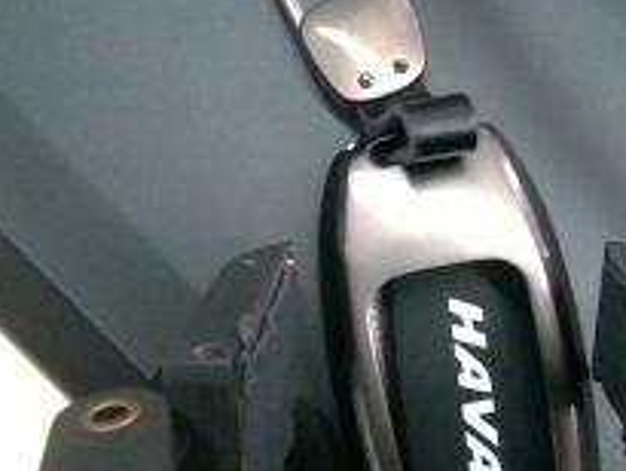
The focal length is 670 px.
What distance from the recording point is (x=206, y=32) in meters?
0.129

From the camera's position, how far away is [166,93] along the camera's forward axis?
129 mm

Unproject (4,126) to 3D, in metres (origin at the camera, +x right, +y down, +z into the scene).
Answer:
(-0.056, -0.020, 0.130)

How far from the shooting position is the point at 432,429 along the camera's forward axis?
0.082 metres

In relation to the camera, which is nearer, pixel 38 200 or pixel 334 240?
pixel 334 240

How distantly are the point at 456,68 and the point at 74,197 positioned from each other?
0.245 ft

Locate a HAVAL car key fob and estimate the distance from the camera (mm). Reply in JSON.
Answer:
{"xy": [465, 396], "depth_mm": 82}

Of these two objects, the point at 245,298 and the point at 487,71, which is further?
the point at 487,71

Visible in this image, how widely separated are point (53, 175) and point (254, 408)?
7.5 cm

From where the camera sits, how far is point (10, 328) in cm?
12.5

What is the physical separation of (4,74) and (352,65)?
6.4 centimetres

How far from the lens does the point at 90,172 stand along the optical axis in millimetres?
128

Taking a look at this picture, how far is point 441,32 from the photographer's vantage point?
0.415 ft

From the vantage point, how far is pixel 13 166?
129mm

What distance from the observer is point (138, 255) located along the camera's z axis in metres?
0.125

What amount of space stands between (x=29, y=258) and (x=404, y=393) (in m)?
0.077

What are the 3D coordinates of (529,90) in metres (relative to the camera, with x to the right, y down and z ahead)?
(0.042, -0.028, 0.124)
